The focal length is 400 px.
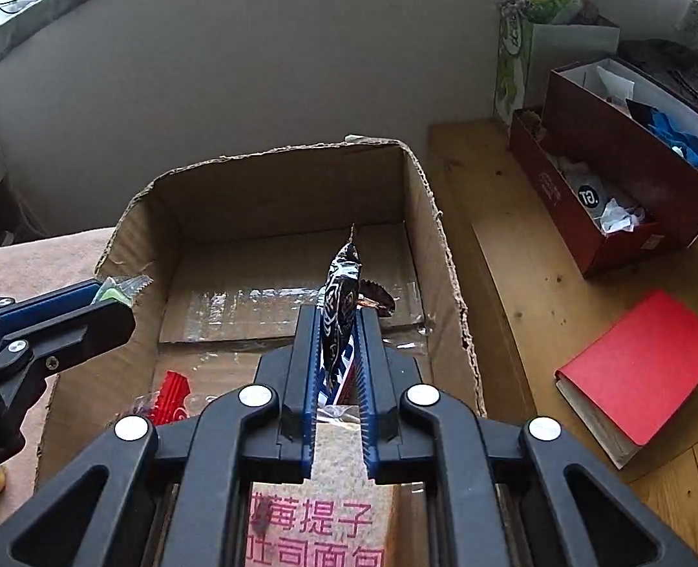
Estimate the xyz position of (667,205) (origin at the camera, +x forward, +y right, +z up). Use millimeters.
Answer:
(395, 422, 80)

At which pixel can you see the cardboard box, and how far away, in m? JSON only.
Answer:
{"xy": [450, 275], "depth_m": 0.156}

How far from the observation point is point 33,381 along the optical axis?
9.4 centimetres

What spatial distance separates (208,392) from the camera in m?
0.200

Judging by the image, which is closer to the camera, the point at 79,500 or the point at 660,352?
the point at 79,500

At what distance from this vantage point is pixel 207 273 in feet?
0.814

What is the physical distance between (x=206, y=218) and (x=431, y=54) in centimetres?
56.0

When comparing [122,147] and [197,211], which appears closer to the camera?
[197,211]

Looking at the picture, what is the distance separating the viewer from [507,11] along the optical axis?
51.2 cm

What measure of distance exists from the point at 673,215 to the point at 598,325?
179mm

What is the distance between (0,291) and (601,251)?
671mm

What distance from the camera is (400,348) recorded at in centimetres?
20.3

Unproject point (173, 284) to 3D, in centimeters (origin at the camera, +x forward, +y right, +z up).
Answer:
(24.5, -11.5, -0.4)

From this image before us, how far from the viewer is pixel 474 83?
2.170 feet

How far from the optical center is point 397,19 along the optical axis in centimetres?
54.9

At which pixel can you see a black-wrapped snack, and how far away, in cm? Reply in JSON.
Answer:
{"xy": [340, 307], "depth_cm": 12.4}

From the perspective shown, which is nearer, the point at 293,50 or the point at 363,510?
the point at 363,510

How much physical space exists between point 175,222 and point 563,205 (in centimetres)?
50.5

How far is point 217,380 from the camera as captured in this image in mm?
205
